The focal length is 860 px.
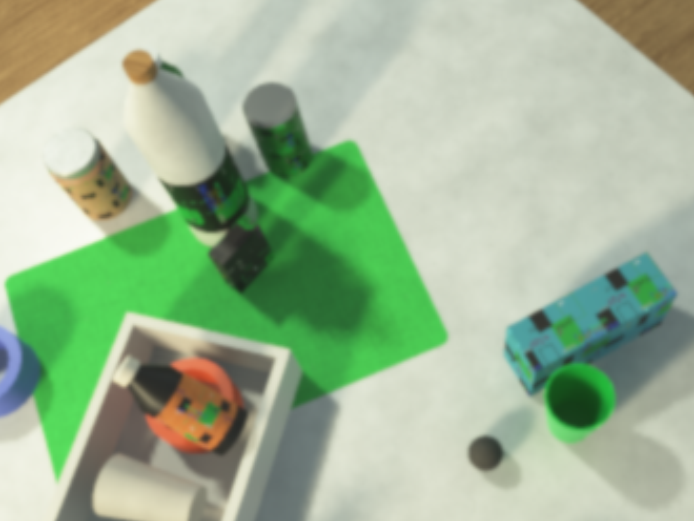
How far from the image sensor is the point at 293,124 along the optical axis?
1.060 m

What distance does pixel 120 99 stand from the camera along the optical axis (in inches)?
48.86

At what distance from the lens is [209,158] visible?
3.149 feet

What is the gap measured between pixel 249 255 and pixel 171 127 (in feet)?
0.667

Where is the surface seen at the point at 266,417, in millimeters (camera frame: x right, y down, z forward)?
(-88, 171, 932)

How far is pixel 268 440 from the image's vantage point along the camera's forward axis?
94.8 cm

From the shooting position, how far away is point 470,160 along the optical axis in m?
1.125

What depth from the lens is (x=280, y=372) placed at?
0.952m

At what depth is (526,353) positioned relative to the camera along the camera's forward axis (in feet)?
2.958

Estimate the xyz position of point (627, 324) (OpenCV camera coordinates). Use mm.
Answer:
(306, 69, 915)

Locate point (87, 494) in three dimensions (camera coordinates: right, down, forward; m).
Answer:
(-0.293, 0.265, 0.972)

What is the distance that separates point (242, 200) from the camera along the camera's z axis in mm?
1068

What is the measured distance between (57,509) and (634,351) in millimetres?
667

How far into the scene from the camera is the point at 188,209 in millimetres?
1031
